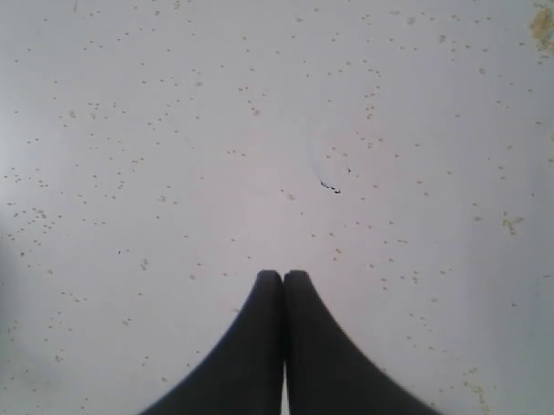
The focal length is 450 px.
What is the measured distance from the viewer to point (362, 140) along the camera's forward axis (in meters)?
0.29

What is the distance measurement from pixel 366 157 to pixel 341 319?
0.339ft

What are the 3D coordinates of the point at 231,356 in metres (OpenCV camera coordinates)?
(-0.008, 0.025, 0.079)

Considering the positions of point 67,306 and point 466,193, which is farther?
point 67,306

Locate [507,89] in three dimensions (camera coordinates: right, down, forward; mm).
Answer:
(135, -69, 264)

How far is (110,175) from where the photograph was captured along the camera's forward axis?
0.35m

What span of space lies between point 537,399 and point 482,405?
2.8 centimetres

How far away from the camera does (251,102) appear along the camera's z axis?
0.31m

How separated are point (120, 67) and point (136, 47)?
0.065 ft

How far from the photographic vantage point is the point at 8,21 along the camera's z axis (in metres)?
0.39

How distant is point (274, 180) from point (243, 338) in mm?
225

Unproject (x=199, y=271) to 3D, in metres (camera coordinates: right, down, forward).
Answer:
(-0.054, 0.045, 0.320)

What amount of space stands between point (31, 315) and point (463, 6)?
1.248ft

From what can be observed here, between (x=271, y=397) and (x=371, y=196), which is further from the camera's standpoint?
(x=371, y=196)

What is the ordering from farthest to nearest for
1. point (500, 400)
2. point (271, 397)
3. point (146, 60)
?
point (146, 60)
point (500, 400)
point (271, 397)

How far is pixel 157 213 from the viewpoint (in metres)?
0.33

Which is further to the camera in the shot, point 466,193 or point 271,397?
point 466,193

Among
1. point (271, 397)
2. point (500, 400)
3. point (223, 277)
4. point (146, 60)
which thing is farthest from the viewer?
point (146, 60)

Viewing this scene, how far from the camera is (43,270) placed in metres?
0.36

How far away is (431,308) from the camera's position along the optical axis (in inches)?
10.72

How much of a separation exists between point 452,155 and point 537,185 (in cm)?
4.8

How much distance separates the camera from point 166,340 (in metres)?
0.33

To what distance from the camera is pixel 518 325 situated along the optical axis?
25.8 cm
